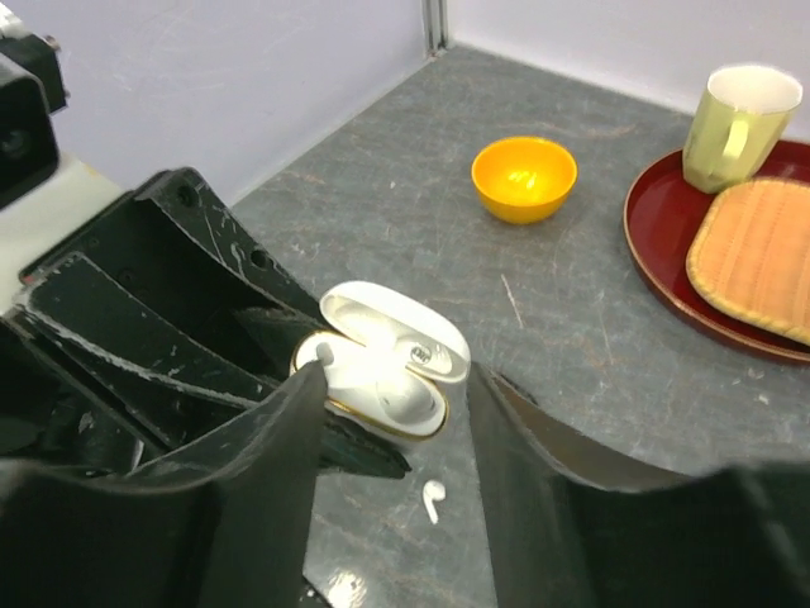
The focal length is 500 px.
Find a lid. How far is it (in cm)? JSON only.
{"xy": [370, 313], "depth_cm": 16.1}
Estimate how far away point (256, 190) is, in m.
0.660
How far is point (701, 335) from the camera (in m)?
0.457
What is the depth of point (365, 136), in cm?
70.5
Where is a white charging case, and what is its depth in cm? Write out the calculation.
Position in the image: (392, 347)
Edges: (321, 330), (441, 390)
Apparent span = √((441 − 321)² + (390 − 330)²) = 134 px
Physical span ≈ 4.5 cm
Distance = focal length × physical span / apparent span = 500 × 4.5 / 134 = 16.8 cm
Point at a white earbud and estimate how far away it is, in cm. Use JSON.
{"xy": [434, 493], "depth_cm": 39.4}
